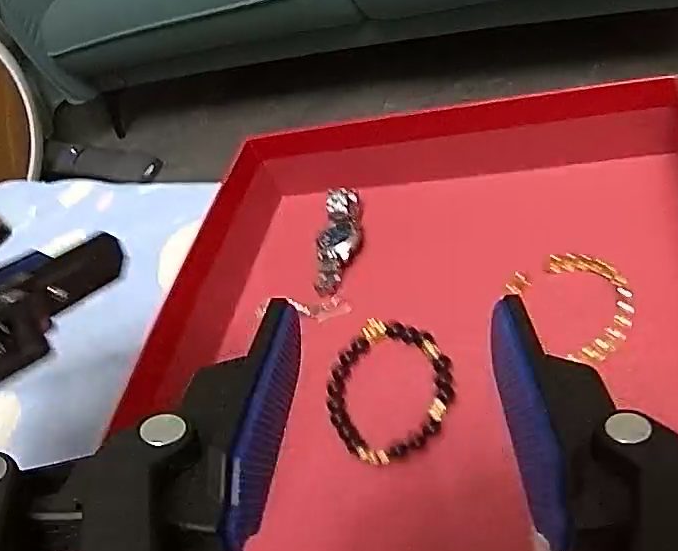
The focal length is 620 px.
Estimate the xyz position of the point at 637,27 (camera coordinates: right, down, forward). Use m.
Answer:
(0.523, -0.418, 0.920)

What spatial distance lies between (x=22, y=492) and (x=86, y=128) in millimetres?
1570

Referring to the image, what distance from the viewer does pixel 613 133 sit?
27.6 cm

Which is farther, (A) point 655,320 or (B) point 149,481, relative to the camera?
(A) point 655,320

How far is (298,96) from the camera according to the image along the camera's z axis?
1.202m

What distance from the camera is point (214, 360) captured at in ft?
1.026

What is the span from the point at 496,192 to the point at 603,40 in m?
0.815

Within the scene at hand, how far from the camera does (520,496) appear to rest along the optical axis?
0.215 meters

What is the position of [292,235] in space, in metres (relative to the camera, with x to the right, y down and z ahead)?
(-0.027, -0.023, 0.352)

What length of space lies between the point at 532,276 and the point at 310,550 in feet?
0.507

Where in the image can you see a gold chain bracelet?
(596, 308)

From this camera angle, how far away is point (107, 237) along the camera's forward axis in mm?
203

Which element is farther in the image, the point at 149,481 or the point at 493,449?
the point at 493,449

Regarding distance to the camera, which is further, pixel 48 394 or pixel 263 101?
pixel 263 101

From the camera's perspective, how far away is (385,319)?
29.1 centimetres

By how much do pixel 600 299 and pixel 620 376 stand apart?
0.039 metres

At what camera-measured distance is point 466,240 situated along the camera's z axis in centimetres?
30.0

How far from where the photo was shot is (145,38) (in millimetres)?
978
